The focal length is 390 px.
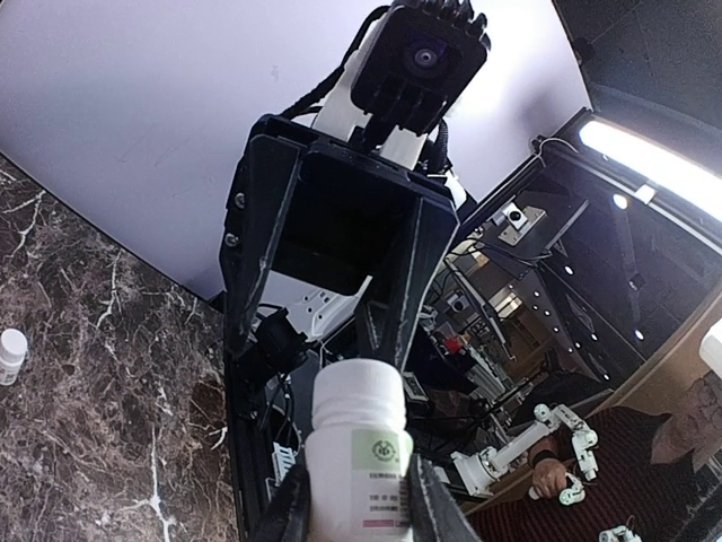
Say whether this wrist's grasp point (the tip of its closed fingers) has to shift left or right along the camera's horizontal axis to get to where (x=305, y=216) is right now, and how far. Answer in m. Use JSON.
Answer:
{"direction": "left", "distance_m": 0.023}

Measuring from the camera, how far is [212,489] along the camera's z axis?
15.90 inches

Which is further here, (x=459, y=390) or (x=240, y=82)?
(x=459, y=390)

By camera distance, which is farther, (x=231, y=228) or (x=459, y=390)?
(x=459, y=390)

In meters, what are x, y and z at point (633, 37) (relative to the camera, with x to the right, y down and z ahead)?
(2.199, -1.829, 2.066)

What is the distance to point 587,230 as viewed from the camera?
4179mm

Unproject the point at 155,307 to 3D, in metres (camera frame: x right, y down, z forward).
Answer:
(-0.315, 0.056, 0.566)

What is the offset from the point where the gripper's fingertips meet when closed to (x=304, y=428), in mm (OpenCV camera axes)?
(-88, 225, 562)

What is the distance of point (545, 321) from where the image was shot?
204.87 inches

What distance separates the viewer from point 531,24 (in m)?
0.620

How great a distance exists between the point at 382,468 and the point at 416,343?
379.3 cm

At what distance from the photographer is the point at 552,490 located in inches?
30.26

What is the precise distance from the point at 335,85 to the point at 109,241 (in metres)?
0.579

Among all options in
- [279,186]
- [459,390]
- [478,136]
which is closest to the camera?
[279,186]

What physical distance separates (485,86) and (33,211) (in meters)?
0.834

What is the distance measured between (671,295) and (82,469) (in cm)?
476.0

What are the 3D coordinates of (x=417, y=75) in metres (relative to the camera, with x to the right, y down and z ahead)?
(0.023, -0.067, 0.118)

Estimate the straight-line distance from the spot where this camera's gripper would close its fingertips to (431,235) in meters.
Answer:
0.095

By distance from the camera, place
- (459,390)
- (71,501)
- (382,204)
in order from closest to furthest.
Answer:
(382,204) → (71,501) → (459,390)

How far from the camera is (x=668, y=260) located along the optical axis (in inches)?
120.96

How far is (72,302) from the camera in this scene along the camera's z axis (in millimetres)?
422

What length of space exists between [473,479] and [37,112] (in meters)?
1.342

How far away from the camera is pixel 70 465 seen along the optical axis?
0.277 m

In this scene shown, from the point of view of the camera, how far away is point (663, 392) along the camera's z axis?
1.793 meters

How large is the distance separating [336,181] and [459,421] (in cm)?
381.1

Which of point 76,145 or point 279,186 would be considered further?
point 76,145

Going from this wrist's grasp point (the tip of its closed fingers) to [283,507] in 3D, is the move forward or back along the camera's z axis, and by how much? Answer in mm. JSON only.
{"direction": "back", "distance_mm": 22}
